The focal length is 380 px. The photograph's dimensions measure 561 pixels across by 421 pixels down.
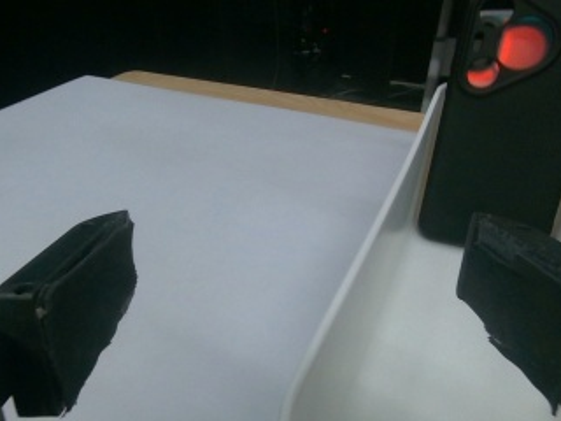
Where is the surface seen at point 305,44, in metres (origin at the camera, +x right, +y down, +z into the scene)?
(0.115, -0.767, 1.768)

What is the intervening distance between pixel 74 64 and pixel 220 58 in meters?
0.567

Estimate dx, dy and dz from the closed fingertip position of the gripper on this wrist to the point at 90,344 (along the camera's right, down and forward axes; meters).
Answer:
(-0.038, 0.019, -0.042)

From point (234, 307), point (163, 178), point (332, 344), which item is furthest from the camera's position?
point (163, 178)

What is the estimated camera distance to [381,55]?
1.736 m

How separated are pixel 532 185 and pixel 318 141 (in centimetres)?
21.3

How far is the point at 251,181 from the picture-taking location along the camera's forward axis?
0.355 m

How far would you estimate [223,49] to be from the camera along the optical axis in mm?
1529

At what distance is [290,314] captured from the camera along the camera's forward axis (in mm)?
238

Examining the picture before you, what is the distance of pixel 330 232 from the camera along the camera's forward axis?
0.296 meters

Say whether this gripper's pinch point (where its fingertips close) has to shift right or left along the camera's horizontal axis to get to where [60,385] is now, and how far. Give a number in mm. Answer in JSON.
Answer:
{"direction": "left", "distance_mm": 39}

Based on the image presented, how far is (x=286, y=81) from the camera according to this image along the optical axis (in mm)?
1680

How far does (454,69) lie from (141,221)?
25.6 centimetres

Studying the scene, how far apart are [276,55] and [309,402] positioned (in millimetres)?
1589

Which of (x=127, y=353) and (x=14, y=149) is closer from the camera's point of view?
(x=127, y=353)

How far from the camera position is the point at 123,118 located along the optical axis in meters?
0.483

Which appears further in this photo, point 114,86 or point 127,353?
point 114,86

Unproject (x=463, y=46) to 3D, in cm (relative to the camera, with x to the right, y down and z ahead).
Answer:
(11.2, -10.1, 24.0)

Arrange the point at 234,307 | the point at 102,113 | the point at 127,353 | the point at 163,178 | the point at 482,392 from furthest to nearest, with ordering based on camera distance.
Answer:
the point at 102,113, the point at 163,178, the point at 234,307, the point at 127,353, the point at 482,392

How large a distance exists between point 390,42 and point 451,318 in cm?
166.4

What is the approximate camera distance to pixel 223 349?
0.219m

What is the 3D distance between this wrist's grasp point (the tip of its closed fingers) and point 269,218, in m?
0.200

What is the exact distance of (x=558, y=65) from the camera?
226mm

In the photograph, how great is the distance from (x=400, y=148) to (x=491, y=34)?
170mm

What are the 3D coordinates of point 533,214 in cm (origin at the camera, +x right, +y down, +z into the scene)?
(16.0, 0.3, 25.1)

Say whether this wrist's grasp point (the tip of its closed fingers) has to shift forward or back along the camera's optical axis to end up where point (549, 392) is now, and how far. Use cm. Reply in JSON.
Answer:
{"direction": "back", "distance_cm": 4.1}

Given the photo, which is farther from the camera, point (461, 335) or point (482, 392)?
point (461, 335)
